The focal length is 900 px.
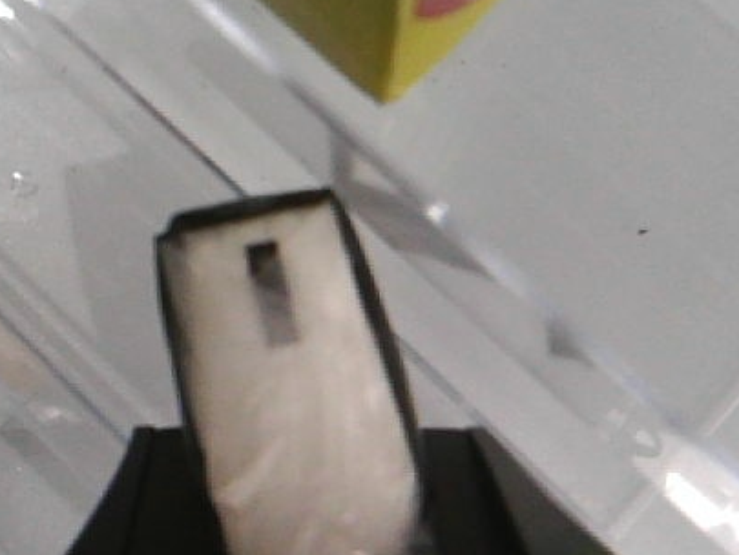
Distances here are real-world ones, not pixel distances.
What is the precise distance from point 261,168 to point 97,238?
5.3cm

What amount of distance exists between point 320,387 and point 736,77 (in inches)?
9.14

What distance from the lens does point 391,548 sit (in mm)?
90

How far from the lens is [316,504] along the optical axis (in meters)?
0.090

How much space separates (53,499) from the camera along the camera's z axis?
0.247 metres

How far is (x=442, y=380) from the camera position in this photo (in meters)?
0.259

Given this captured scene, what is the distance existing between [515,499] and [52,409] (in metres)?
0.185

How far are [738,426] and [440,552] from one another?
195 mm

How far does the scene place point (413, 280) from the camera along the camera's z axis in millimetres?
264

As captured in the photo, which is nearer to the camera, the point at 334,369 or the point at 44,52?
the point at 334,369

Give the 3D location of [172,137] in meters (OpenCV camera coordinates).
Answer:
(-0.059, -0.042, 0.265)

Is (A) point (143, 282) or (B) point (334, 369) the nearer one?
(B) point (334, 369)

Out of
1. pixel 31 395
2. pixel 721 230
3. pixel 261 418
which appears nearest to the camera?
pixel 261 418

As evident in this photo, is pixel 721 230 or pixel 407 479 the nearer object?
pixel 407 479

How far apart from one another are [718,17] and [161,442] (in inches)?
9.39

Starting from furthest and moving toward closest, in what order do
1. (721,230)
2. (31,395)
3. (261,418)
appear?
(721,230), (31,395), (261,418)

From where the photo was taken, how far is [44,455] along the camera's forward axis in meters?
0.248

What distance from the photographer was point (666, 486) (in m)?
0.259

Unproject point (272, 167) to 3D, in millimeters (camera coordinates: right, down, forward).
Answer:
(-29, -33, 266)

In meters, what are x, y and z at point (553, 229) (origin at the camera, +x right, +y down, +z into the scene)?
(0.054, -0.014, 0.269)

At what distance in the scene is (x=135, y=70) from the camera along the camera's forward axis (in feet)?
0.879

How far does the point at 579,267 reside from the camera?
0.877 ft

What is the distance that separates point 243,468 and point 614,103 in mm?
218
